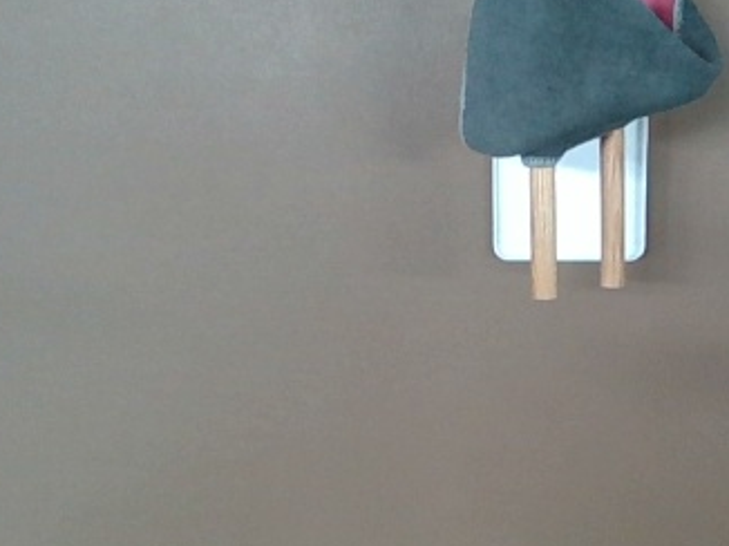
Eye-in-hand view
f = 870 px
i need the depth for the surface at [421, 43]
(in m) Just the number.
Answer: 0.599
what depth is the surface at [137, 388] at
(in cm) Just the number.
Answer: 69.7
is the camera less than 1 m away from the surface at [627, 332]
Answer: Yep
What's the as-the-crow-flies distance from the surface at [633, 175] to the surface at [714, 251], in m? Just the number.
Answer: 0.080
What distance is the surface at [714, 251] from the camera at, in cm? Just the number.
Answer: 57.7
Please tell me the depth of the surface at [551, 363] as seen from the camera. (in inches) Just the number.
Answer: 24.4
